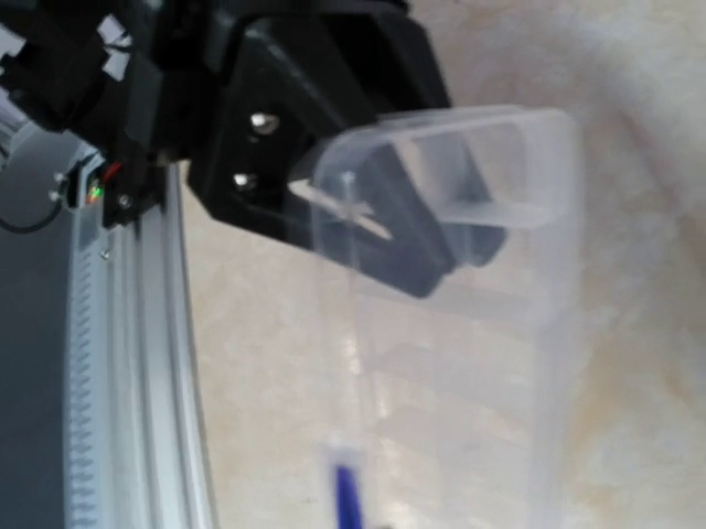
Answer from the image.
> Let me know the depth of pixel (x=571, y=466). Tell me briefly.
Pixel (x=571, y=466) has a depth from the camera of 0.228 m.
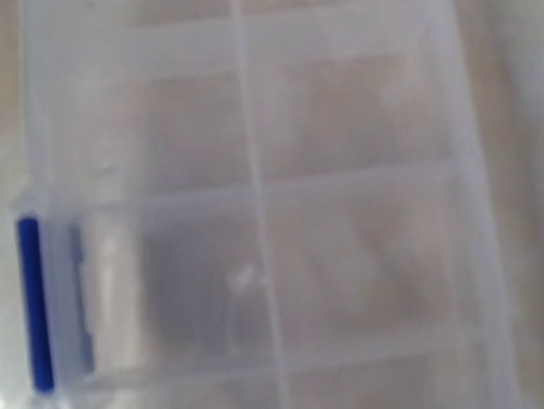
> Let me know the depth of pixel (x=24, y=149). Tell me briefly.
Pixel (x=24, y=149) has a depth from the camera of 0.121 m.
